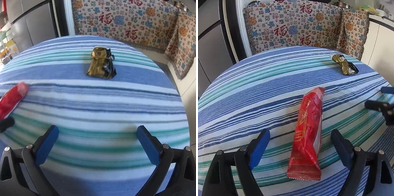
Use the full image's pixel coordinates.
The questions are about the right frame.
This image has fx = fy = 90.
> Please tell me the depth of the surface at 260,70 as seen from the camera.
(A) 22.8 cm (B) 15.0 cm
(A) 22.8 cm
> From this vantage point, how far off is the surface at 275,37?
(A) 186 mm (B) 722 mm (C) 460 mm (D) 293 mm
(B) 722 mm
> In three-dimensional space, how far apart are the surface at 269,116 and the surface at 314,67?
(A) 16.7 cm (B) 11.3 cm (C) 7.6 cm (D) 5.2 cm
(A) 16.7 cm
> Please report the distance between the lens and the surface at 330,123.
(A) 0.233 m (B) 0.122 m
(B) 0.122 m
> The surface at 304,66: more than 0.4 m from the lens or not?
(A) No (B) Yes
(A) No
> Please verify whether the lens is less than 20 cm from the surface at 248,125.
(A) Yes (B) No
(A) Yes
